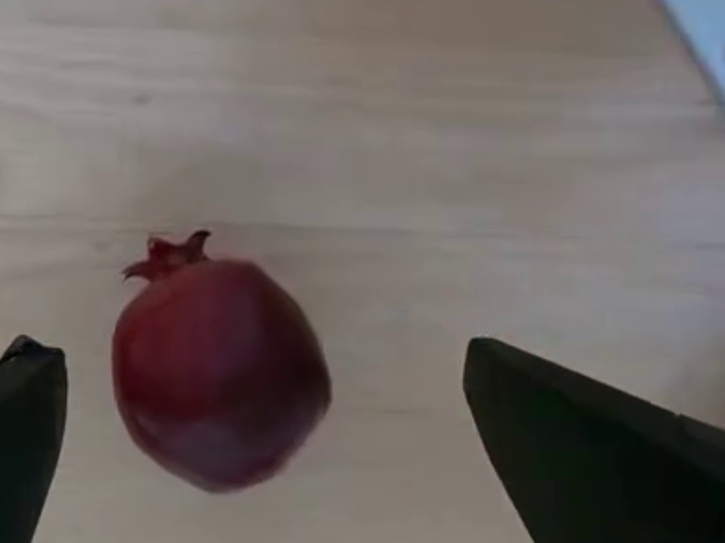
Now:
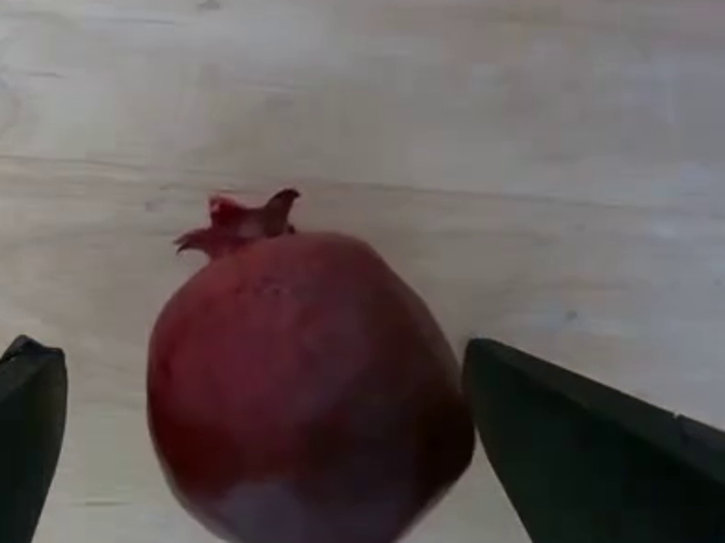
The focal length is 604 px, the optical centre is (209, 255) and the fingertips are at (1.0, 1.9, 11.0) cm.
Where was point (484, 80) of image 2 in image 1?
[338, 150]
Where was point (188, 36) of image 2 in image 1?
[128, 122]
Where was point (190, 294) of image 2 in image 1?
[136, 308]
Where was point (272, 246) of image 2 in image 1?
[193, 271]
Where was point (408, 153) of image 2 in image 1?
[285, 200]
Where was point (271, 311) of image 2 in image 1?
[195, 316]
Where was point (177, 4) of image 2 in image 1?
[119, 100]
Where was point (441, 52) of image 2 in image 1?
[310, 132]
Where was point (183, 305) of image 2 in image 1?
[132, 316]
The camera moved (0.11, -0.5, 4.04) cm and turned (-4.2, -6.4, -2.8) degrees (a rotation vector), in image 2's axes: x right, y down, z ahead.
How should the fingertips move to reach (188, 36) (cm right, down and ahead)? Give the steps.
Match in image 1: (128, 122)
Lens distortion: small
With the camera's turn undone = (128, 122) rotated by (4.2, 6.4, 2.8) degrees = (203, 74)
Parallax in y = 74 - 36 = 38 px
Pixels from centre = 74 - 255 = -181 px
Depth = (focal length * move down - pixels from centre * move ahead) / parallax = (604 * (-0.5) - (-181) * 4.04) / 38 = (-302 - (-731.24)) / 38 = 429.24 / 38 = 11.3 cm
Right of the camera = (x - centre x) * depth / focal length = (188 - 209) * 11.3 / 604 = -0.4 cm
Down from the camera = (y - centre y) * depth / focal length = (36 - 255) * 11.3 / 604 = -4.1 cm
Offset = (right, down, depth) - fingertips = (-0.4, -4.1, 11.3) - (1.0, 1.9, 11.0) = (-1.4, -6.0, 0.3) cm
Would closing now pinch that exact spot? no
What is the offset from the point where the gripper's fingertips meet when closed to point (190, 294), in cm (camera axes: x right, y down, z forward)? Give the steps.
Match in image 1: (136, 308)
Lens distortion: small
With the camera's turn undone = (136, 308) rotated by (4.2, 6.4, 2.8) degrees = (203, 261)
Parallax in y = 261 - 294 = -33 px
Pixels from centre = 261 - 255 = 6 px
Depth = (focal length * move down - pixels from centre * move ahead) / parallax = (604 * (-0.5) - 6 * 4.04) / (-33) = (-302 - 24.24) / (-33) = -326.24 / (-33) = 9.9 cm
Right of the camera = (x - centre x) * depth / focal length = (190 - 209) * 9.9 / 604 = -0.3 cm
Down from the camera = (y - centre y) * depth / focal length = (294 - 255) * 9.9 / 604 = 0.6 cm
Offset = (right, down, depth) - fingertips = (-0.3, 0.6, 9.9) - (1.0, 1.9, 11.0) = (-1.3, -1.3, -1.1) cm
Would closing now pinch that exact spot? maybe
